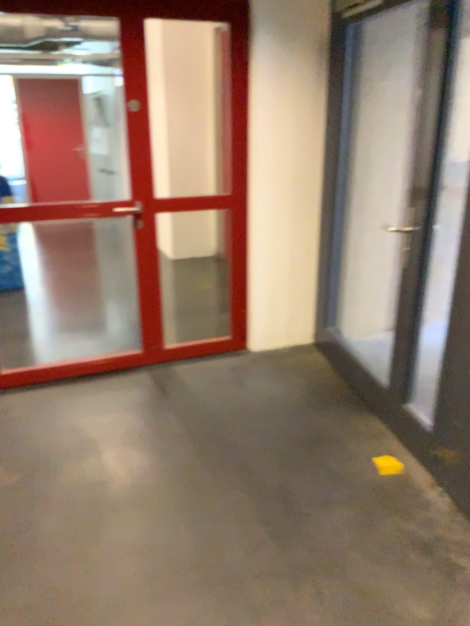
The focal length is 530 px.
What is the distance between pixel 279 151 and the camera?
3291 mm

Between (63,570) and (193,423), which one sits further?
(193,423)

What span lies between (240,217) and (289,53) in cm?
100

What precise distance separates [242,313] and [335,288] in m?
0.65

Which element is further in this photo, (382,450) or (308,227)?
(308,227)

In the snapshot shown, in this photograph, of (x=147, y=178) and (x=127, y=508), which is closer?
(x=127, y=508)

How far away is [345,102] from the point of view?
3.20m

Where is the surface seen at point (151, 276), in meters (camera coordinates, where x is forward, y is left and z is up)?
(3.33, 0.52, 0.19)

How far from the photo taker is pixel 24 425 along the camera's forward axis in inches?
111

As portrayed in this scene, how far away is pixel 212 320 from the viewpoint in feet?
14.2

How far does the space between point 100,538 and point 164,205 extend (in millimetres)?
1901

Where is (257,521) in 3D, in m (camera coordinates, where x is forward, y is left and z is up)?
(2.16, -0.09, -0.88)

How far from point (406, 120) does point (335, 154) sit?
1.72ft

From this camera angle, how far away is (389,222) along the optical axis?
3594 mm

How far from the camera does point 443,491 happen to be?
2.30m

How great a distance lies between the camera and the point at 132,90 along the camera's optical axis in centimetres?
294

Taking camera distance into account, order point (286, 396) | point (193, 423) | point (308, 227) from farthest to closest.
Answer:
point (308, 227) > point (286, 396) > point (193, 423)

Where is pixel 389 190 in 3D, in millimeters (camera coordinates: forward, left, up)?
(3512, -1032, 768)

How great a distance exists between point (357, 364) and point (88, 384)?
5.42 ft

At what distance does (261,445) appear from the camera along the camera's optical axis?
8.67 ft

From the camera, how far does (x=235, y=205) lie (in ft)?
11.1

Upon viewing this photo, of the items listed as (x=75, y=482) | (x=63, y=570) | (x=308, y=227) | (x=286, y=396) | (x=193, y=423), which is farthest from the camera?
(x=308, y=227)

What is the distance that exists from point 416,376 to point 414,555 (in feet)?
3.03
